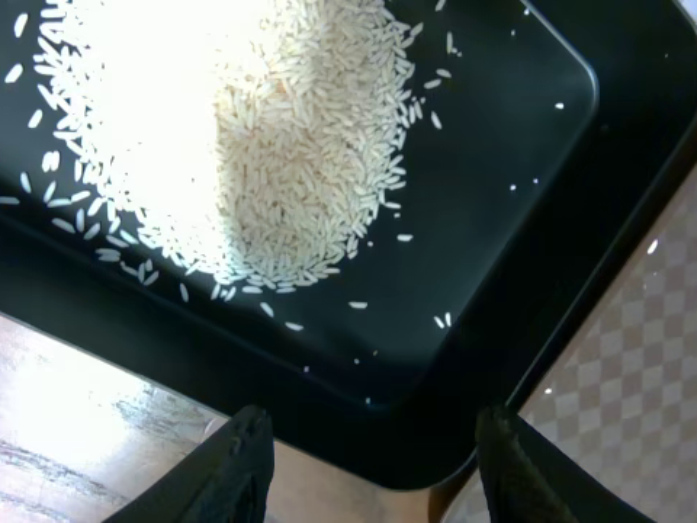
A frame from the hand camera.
> Is the robot's tool lined up with the black tray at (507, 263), allowing 1.3in of error?
No.
> how far do the fingers have to go forward to get to the black tray
Answer in inches.
4.2in.
